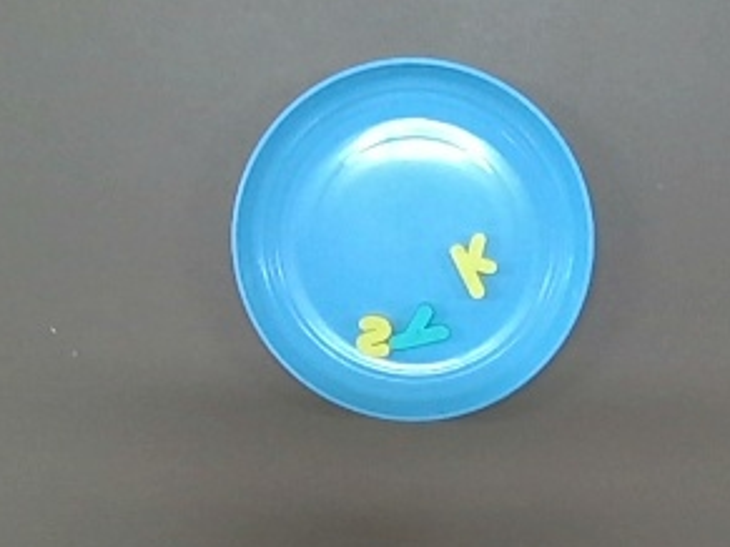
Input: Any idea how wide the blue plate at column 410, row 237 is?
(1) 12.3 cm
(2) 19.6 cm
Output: 2
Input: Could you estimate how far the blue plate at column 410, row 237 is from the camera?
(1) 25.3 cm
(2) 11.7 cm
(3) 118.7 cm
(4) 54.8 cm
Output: 4
